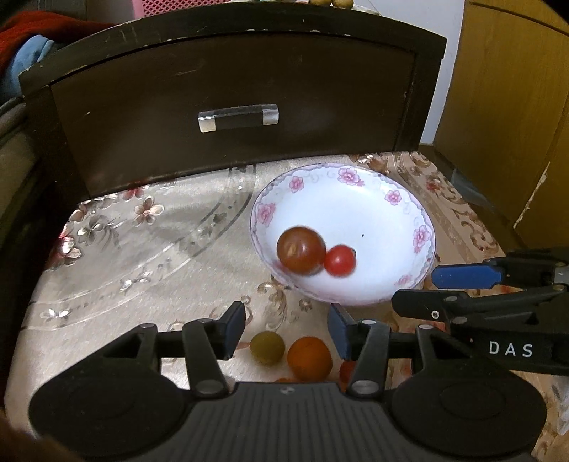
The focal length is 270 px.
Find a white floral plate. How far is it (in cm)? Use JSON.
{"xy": [409, 209], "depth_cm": 26.2}
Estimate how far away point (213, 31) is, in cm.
19.1
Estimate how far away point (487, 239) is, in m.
0.268
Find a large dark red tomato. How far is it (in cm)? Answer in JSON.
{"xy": [301, 250], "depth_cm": 21.6}
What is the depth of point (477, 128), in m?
0.592
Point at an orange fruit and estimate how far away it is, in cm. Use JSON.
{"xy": [309, 357], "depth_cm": 16.7}
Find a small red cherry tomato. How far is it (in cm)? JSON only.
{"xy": [340, 260], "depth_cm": 21.6}
